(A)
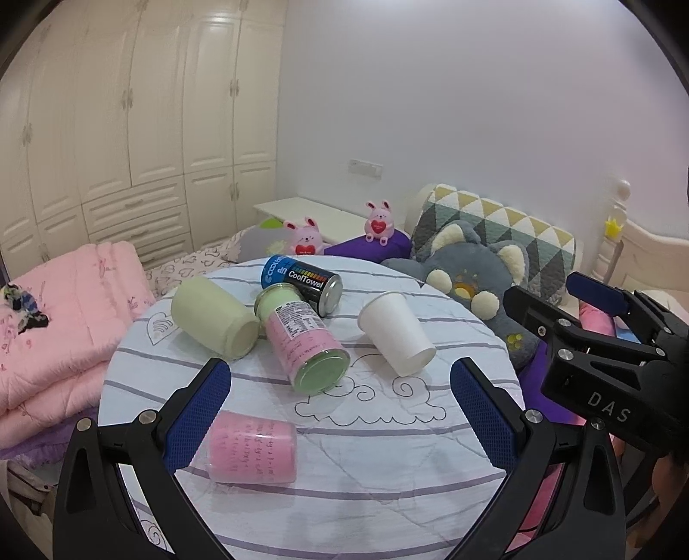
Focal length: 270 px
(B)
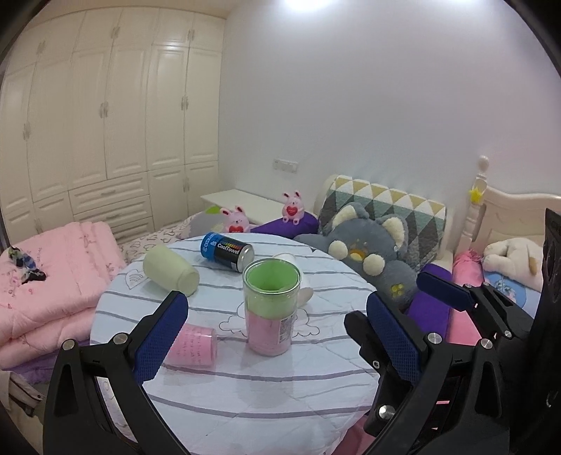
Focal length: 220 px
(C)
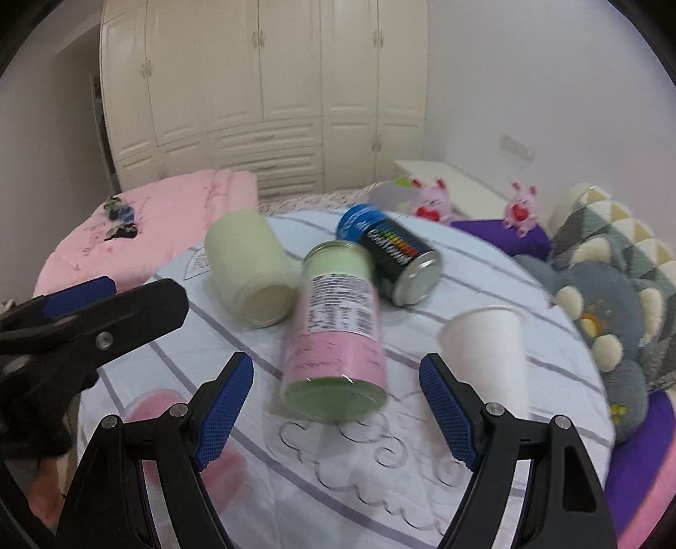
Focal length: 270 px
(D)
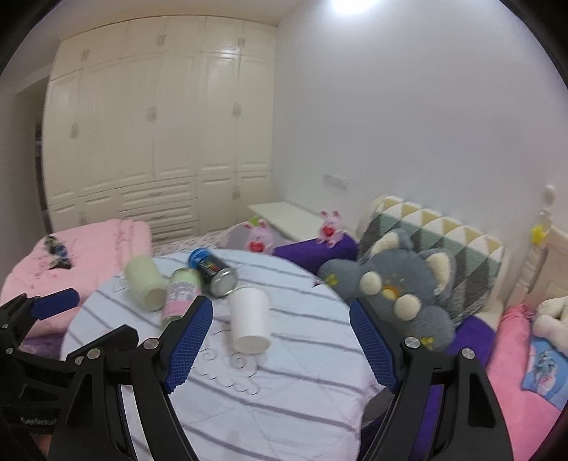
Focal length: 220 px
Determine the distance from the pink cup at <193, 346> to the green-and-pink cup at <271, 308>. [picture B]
around 114 mm
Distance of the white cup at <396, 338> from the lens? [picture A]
around 286 mm
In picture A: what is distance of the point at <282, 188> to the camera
around 2053 mm
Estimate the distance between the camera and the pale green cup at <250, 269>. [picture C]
around 209 mm
